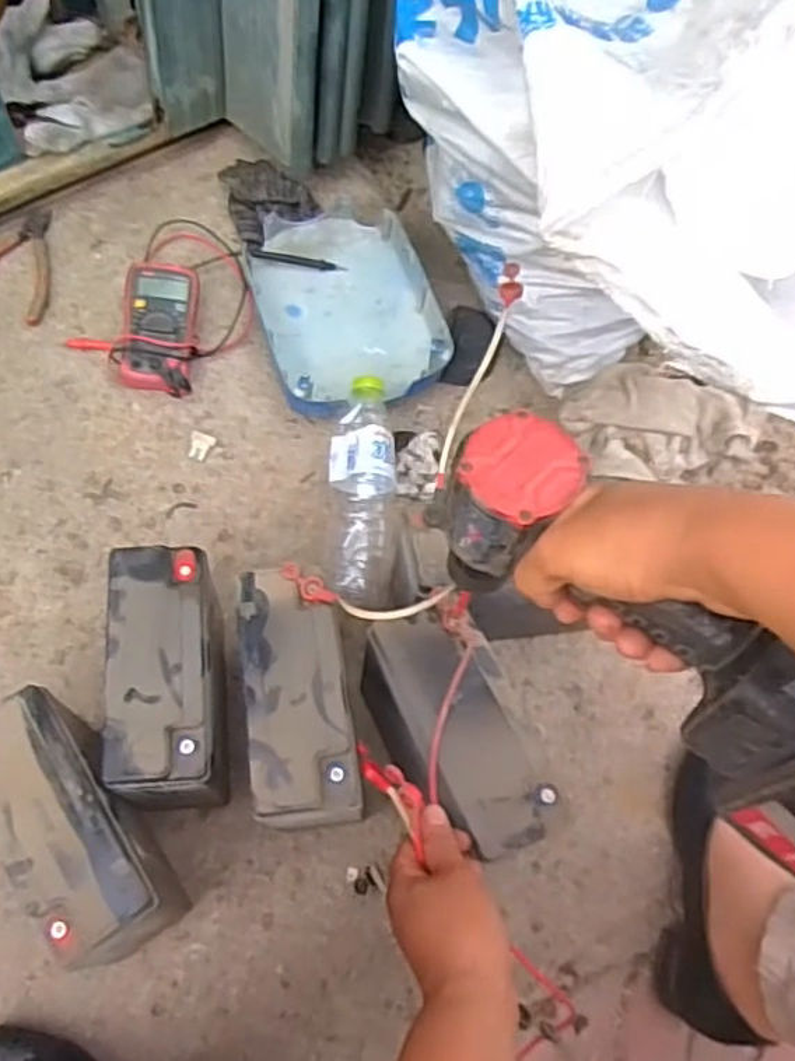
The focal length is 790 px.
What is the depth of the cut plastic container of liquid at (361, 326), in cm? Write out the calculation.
Edge pixels: (325, 212), (388, 401)
Physical size ≈ 21.5 cm
Apparent size = sqrt((388 - 325)^2 + (401 - 212)^2) = 199 px
Distance = focal length * physical size / apparent size = 790 * 21.5 / 199 = 85.4 cm
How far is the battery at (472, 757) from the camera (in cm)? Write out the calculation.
Edge pixels: (398, 621), (514, 853)
Physical size ≈ 20.2 cm
Apparent size = sqrt((514 - 398)^2 + (853 - 621)^2) = 259 px
Distance = focal length * physical size / apparent size = 790 * 20.2 / 259 = 61.6 cm
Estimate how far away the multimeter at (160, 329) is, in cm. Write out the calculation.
Edge pixels: (156, 261), (156, 391)
Physical size ≈ 13.8 cm
Apparent size = 391 - 261 = 130 px
Distance = focal length * physical size / apparent size = 790 * 13.8 / 130 = 83.9 cm
